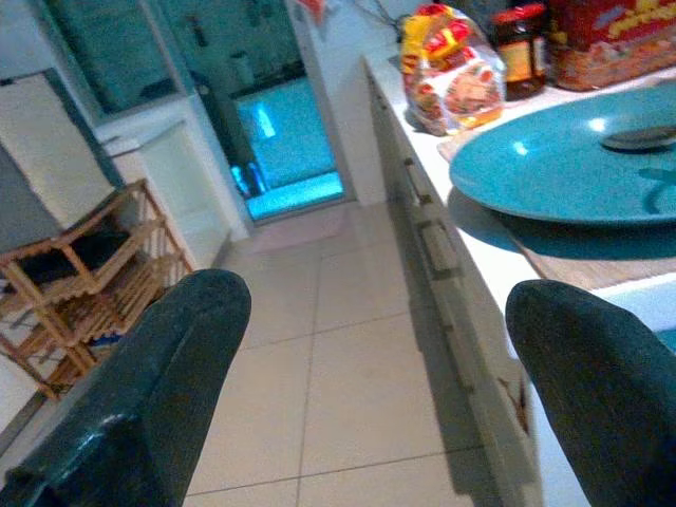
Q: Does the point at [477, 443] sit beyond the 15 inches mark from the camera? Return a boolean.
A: true
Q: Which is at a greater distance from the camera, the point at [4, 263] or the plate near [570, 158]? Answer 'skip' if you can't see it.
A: The farther one is the point at [4, 263].
